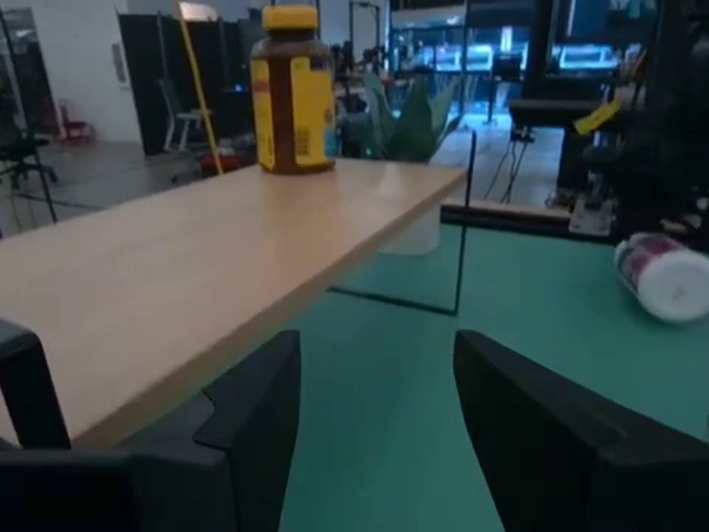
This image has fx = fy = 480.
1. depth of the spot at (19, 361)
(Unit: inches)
4.1
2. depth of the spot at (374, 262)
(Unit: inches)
23.9
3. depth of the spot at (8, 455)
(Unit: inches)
1.4
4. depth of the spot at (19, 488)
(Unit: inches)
1.4
